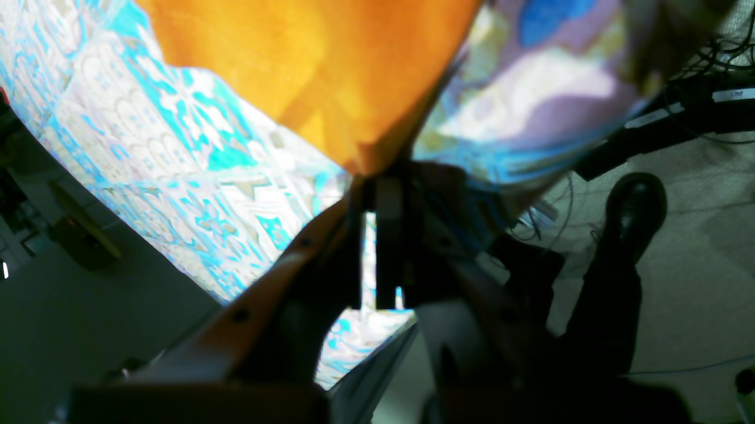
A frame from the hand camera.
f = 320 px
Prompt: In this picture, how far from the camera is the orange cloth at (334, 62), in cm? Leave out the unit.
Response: 8.8

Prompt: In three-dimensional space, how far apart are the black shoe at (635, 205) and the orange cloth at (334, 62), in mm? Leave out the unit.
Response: 863

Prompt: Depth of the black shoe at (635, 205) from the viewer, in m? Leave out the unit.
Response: 0.720

